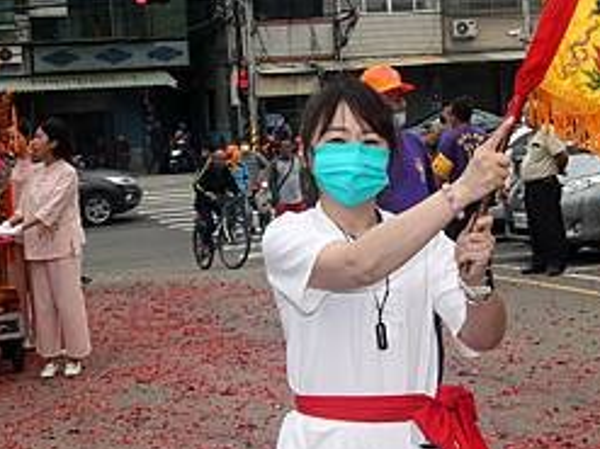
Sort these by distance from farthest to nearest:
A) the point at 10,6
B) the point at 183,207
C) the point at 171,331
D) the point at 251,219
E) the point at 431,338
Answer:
the point at 10,6
the point at 183,207
the point at 251,219
the point at 171,331
the point at 431,338

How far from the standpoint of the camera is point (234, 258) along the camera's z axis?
17.3 m

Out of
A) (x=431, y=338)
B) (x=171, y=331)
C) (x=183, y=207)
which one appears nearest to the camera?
(x=431, y=338)

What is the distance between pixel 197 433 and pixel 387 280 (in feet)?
15.6

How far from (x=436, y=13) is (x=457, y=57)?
164 cm

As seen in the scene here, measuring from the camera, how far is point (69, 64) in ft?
135

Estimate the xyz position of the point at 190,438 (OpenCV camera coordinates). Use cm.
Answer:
(-61, 120, 748)

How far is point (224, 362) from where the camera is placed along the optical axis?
9710 millimetres

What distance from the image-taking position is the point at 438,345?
3109 millimetres

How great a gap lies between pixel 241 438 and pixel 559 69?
4229 millimetres

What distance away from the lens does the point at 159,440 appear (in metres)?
7.49

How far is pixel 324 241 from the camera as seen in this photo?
297cm

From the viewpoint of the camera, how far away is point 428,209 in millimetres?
2765

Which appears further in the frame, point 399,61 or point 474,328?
point 399,61

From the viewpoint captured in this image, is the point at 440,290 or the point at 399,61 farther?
the point at 399,61

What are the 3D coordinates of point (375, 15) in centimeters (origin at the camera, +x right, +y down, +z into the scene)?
(246, -682, 4228)

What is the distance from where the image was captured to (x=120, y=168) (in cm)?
4253

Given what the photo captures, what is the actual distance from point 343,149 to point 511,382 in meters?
5.50

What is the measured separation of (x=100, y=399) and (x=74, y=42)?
3356 centimetres

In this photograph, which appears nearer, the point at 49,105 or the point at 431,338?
the point at 431,338

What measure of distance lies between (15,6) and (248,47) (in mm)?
9307

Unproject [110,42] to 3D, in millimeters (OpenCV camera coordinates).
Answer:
(-6021, -5798, 41536)

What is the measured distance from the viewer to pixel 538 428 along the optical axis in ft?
23.2
